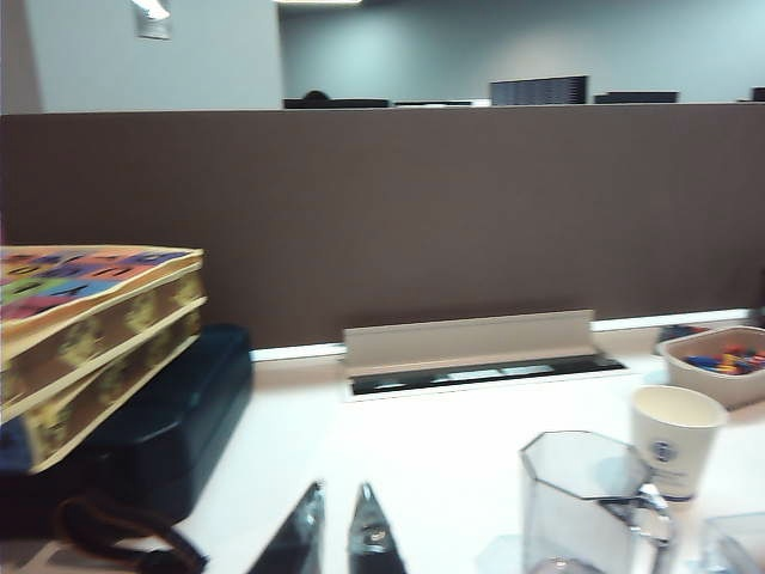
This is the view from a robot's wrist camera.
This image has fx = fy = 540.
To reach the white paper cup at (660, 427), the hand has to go right.
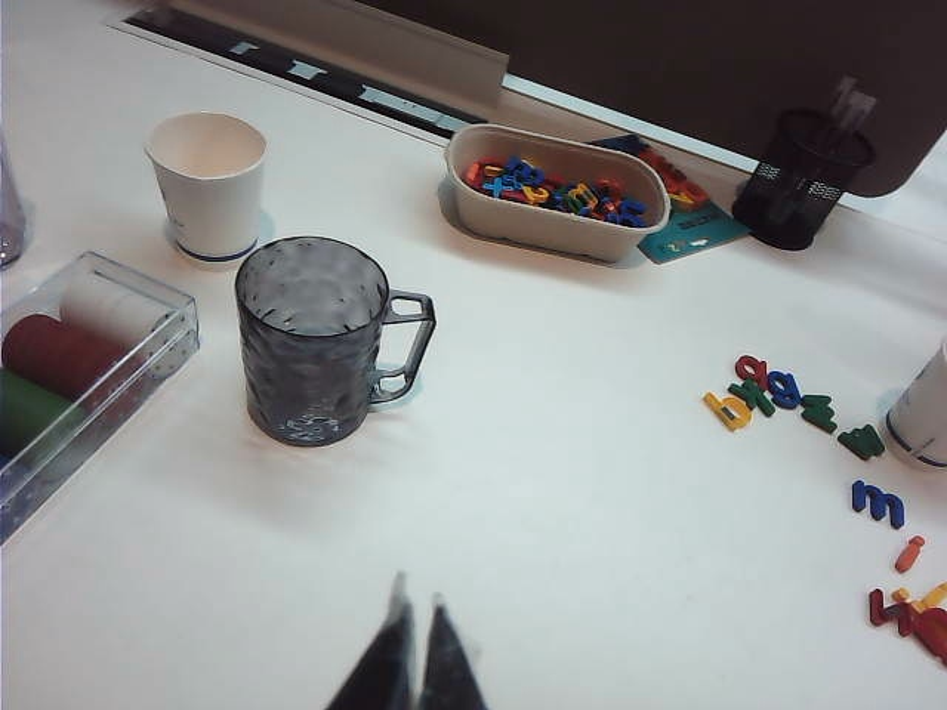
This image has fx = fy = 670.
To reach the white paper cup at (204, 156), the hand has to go left.
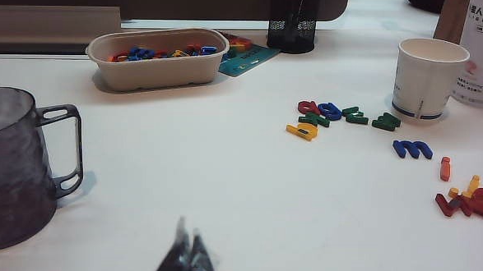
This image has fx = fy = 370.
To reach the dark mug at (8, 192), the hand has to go left.
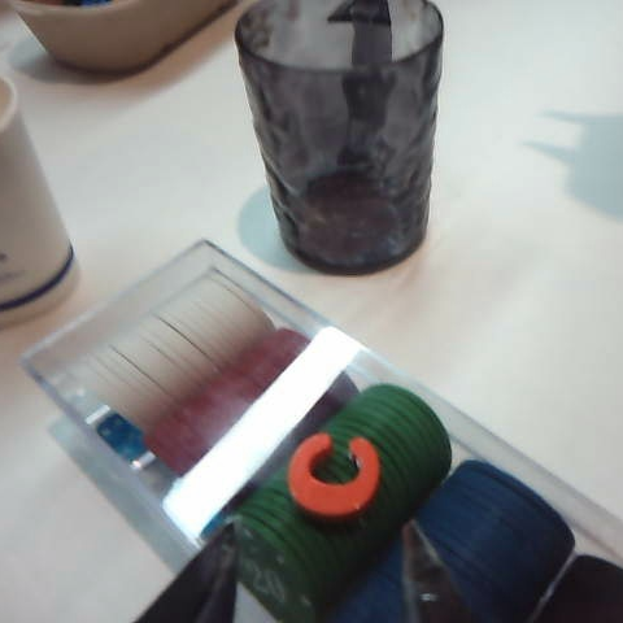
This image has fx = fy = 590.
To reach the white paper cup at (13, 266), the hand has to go left.
